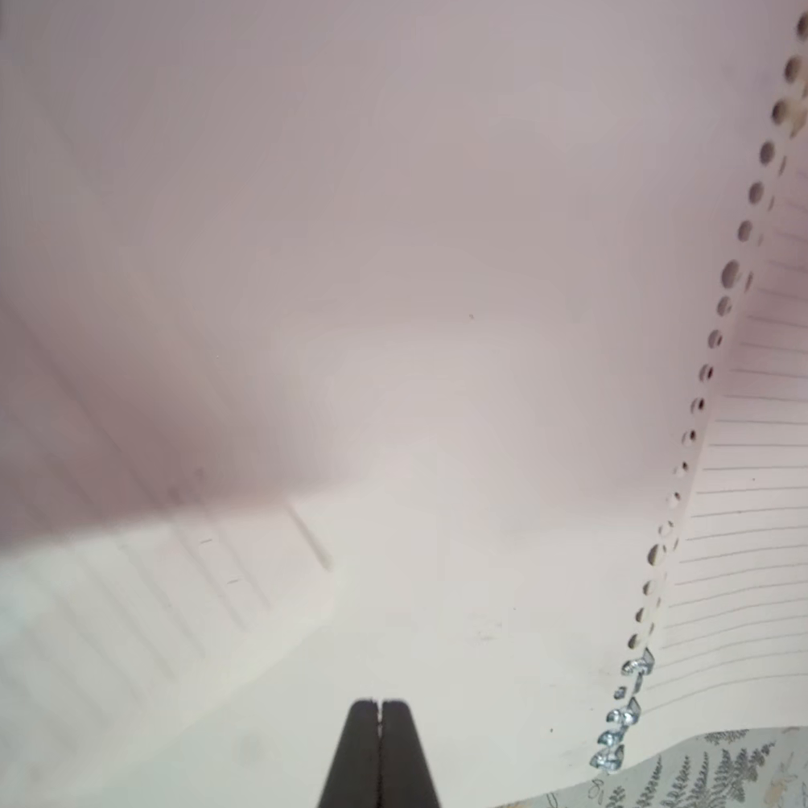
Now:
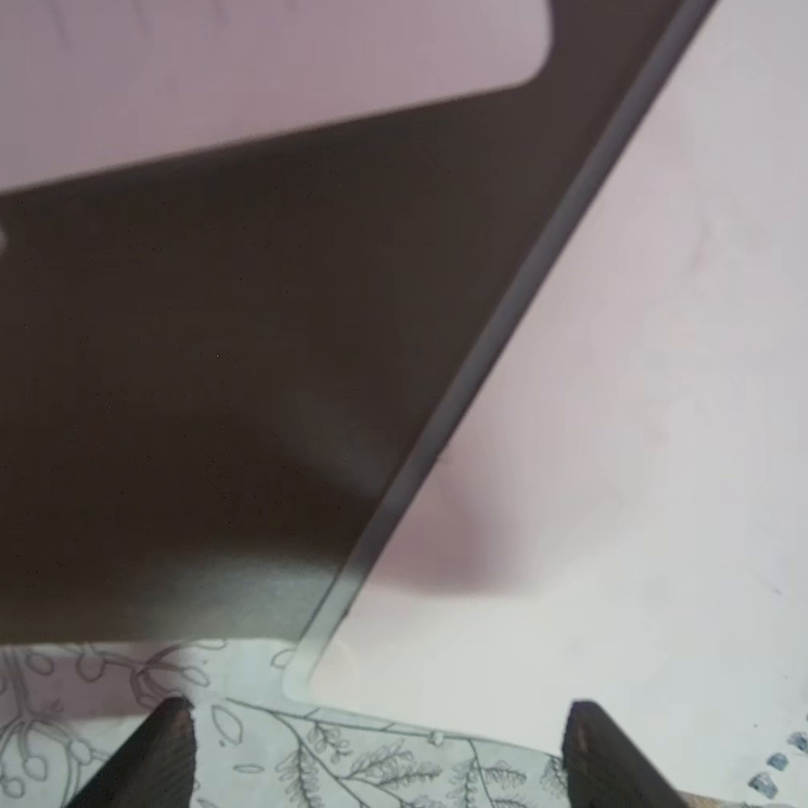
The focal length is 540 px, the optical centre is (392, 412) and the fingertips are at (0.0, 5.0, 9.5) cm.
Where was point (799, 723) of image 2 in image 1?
[608, 705]
